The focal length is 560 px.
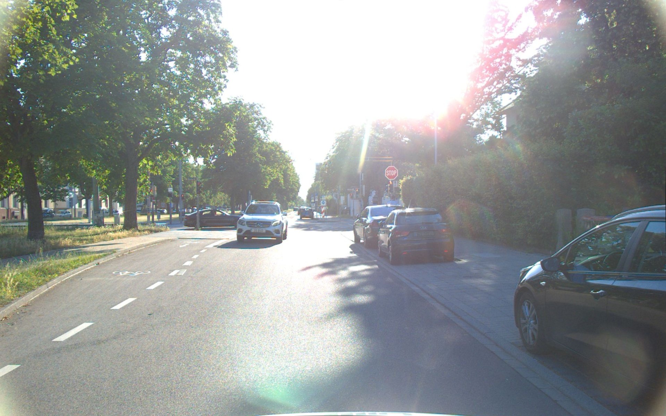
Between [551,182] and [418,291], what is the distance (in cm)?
667

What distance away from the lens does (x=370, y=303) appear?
349 inches

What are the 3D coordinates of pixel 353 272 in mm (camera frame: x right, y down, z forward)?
(346, 1518, 13123)

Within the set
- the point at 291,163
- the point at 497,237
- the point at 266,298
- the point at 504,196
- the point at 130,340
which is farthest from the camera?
the point at 291,163

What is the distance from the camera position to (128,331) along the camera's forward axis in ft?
22.7

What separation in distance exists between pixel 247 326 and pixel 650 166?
1212 centimetres

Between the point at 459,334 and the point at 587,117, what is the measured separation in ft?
34.1

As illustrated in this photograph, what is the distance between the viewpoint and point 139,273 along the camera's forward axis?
12.7 metres

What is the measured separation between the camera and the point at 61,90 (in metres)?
18.7

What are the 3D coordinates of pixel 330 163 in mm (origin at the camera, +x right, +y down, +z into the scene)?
(-1119, -5577, 79583)

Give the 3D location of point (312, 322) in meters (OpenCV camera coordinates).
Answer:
(-0.35, 1.49, 7.44)

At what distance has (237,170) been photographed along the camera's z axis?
64.4m

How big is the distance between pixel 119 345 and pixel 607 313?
494 cm

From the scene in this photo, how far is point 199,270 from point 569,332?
9958mm

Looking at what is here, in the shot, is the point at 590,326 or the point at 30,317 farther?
the point at 30,317

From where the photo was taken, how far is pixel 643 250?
4.19 meters

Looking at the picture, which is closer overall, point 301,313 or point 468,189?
point 301,313

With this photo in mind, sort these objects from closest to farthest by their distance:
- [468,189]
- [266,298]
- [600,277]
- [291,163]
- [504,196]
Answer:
[600,277] < [266,298] < [504,196] < [468,189] < [291,163]

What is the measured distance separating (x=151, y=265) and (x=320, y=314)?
26.2ft

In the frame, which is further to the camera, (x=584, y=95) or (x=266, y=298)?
(x=584, y=95)

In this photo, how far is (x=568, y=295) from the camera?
509 centimetres

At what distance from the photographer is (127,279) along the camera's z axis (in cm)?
1156

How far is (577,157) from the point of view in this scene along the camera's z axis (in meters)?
14.5
